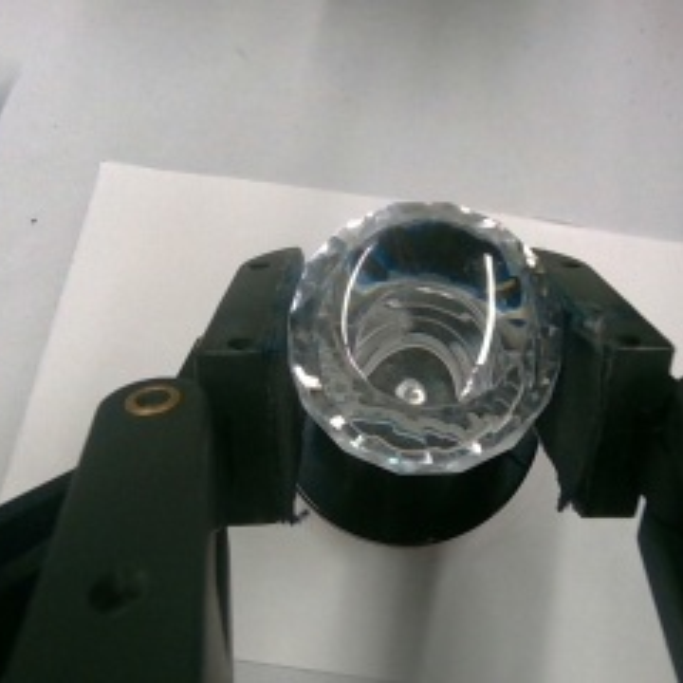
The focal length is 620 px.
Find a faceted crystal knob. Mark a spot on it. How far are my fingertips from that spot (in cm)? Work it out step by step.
Where the fingertips would meet: at (406, 315), depth ≈ 10.8 cm
Faceted crystal knob: at (425, 337), depth ≈ 9.3 cm
Ahead = object depth − fingertip depth = 9.3 − 10.8 = -1.5 cm
Right of the fingertips ≈ 0.2 cm
Down from the fingertips ≈ 0.4 cm
Distance = √(ahead² + right² + down²) = √((-1.5)² + 0.2² + 0.4²) = 1.6 cm
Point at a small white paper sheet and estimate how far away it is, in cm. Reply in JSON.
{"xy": [513, 604], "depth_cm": 12.6}
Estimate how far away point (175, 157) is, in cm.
15.3
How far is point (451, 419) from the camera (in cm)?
8.4
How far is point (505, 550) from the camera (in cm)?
12.9
